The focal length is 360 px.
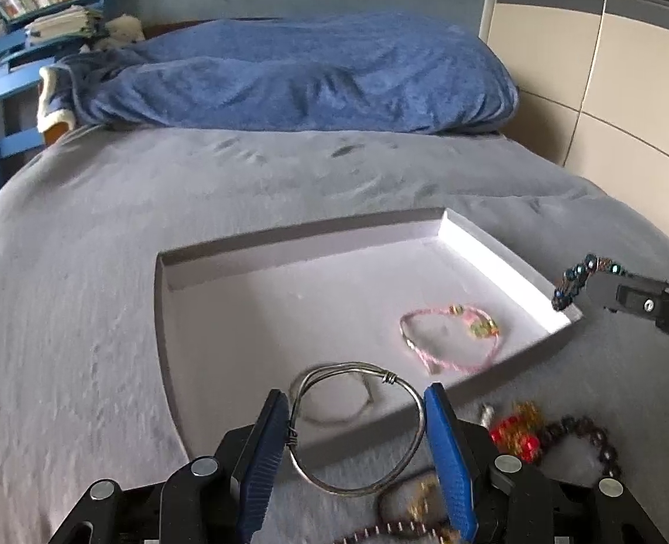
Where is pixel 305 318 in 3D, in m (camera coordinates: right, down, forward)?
(-0.022, 0.034, 0.267)

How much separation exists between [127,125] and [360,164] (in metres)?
0.643

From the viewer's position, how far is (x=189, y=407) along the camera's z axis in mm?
188

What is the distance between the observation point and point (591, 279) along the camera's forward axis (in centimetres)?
15.6

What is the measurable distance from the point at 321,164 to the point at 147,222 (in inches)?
11.56

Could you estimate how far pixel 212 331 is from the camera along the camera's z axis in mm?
248

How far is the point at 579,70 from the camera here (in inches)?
44.68

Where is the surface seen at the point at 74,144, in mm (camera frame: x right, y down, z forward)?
(-570, -293, 601)

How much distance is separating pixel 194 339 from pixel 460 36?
1.217 metres

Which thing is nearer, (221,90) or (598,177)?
(221,90)

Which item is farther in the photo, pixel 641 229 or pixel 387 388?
pixel 641 229

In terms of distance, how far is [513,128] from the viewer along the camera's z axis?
161.4 cm

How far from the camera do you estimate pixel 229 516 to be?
6.0 cm

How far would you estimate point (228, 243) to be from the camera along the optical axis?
0.946 feet

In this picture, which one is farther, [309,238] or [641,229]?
[641,229]

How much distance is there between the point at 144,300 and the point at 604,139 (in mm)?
1617

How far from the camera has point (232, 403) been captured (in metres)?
0.199

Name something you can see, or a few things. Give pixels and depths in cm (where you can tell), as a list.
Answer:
- silver bangle (358,437)
- tray (171,273): 27.4 cm
